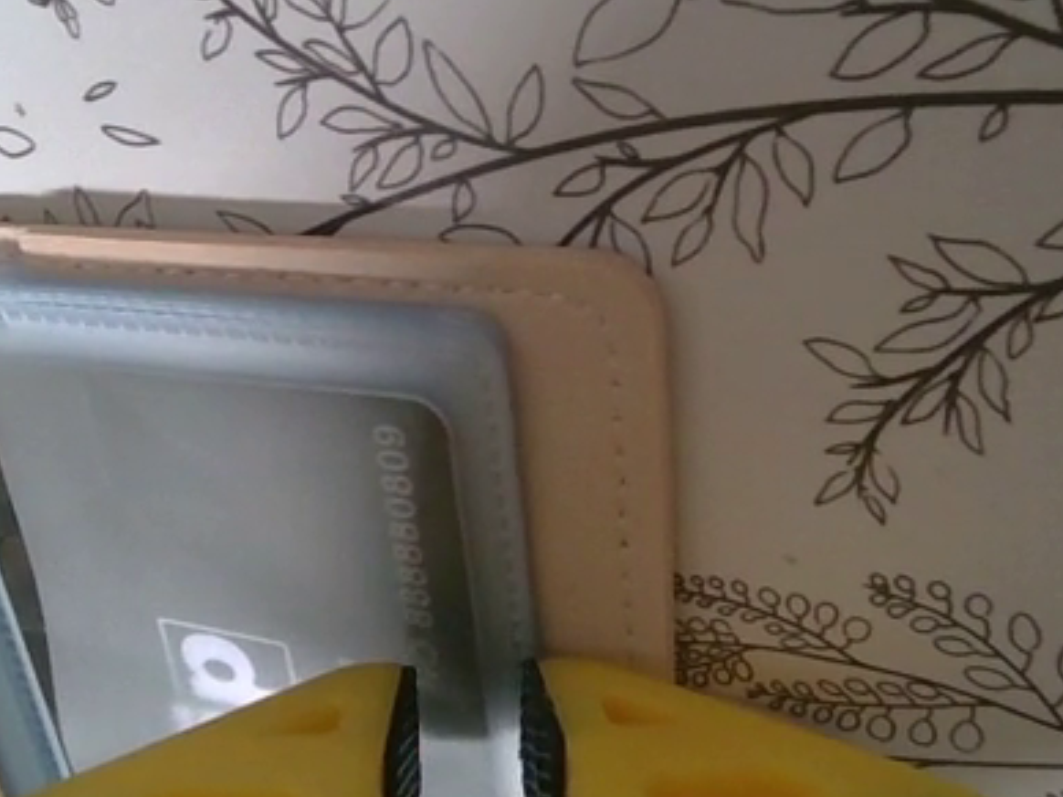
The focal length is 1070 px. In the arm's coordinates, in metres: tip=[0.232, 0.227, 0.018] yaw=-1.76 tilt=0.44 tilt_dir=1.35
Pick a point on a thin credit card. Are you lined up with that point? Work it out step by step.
Thin credit card: at (212, 546)
Where the gripper would land: (483, 691)
Offset right in the picture ≈ -0.025 m
Offset up in the picture ≈ 0.010 m
Picture right, in the arm's axes = (cos(yaw), sin(yaw)) = (cos(-1.76), sin(-1.76)) = (-0.188, -0.982)
Picture up, in the arm's axes = (-sin(yaw), cos(yaw)) = (0.982, -0.188)
Move = offset right × picture right + offset up × picture up = -0.025 × (-0.188, -0.982) + 0.010 × (0.982, -0.188) = (0.015, 0.023) m
New position = tip + move = (0.232, 0.227) + (0.015, 0.023) = (0.247, 0.250) m
Length of the move = √(0.015² + 0.023²) = 0.027 m
Lined up (within 0.02 m)? 0.027 ≥ 0.02, so no
